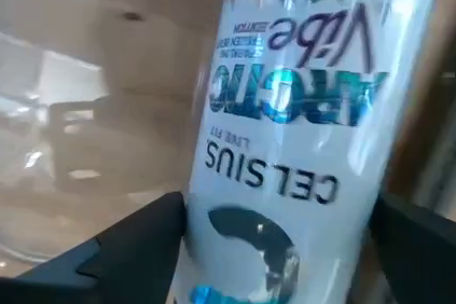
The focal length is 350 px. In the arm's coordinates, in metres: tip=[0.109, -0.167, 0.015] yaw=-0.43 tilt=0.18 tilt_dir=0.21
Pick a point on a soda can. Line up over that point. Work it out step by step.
Soda can: at (293, 167)
Where the gripper would land: (278, 204)
Error right in the picture: about -0.003 m
Error up in the picture: about 0.022 m
Picture right, in the arm's axes = (cos(yaw), sin(yaw)) = (cos(-0.43), sin(-0.43)) = (0.909, -0.417)
Picture up, in the arm's axes = (-sin(yaw), cos(yaw)) = (0.417, 0.909)
Move = error right * picture right + error up * picture up = -0.003 * (0.909, -0.417) + 0.022 * (0.417, 0.909) = (0.006, 0.021) m
Target = tip + move = (0.109, -0.167) + (0.006, 0.021) = (0.115, -0.146) m
Length of the move = sqrt(0.006^2 + 0.021^2) = 0.022 m
Lined up before the move (within 0.02 m)? 0.022 >= 0.02, so no
